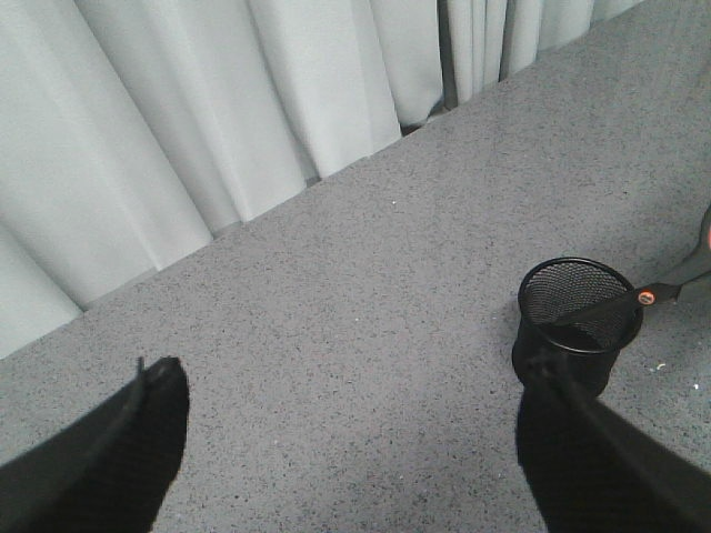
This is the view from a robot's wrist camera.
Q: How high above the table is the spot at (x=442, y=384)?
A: 0.0 inches.
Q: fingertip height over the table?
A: 14.0 inches.
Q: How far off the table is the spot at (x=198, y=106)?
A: 6.5 inches.
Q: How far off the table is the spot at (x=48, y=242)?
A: 3.1 inches.
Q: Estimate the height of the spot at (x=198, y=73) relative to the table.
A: 8.0 inches.
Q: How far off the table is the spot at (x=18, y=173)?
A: 6.5 inches.
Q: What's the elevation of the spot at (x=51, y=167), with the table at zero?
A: 6.4 inches.
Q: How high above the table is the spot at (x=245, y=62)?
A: 7.2 inches.
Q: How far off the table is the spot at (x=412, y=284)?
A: 0.0 inches.
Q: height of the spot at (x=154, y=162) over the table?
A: 5.3 inches.
